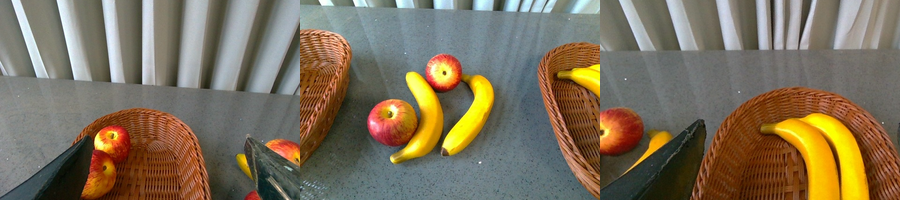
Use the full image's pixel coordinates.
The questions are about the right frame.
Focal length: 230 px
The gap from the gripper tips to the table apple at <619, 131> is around 37 centimetres.
